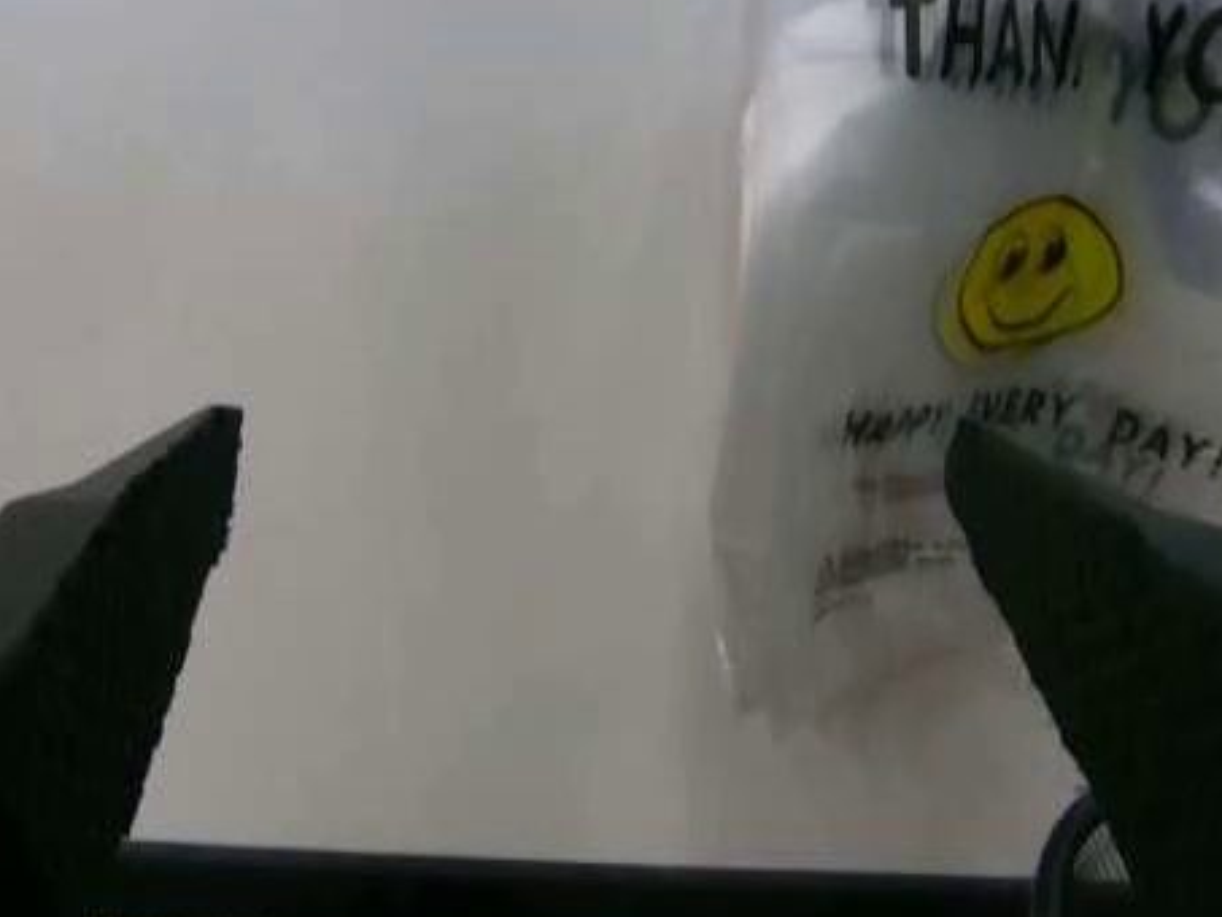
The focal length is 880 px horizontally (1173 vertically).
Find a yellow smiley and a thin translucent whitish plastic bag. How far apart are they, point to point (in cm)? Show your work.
Yellow smiley: pixel (1042, 276), depth ≈ 43.1 cm
Thin translucent whitish plastic bag: pixel (1061, 133), depth ≈ 41.5 cm
Difference across the image ≈ 4.9 cm
Depth difference = 43.1 − 41.5 = 1.6 cm
Straight-line distance = √(difference across the image² + depth difference²) = √(4.9² + 1.6²) = 5.2 cm
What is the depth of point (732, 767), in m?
0.552
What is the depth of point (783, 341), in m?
0.383
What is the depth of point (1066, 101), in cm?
41.1
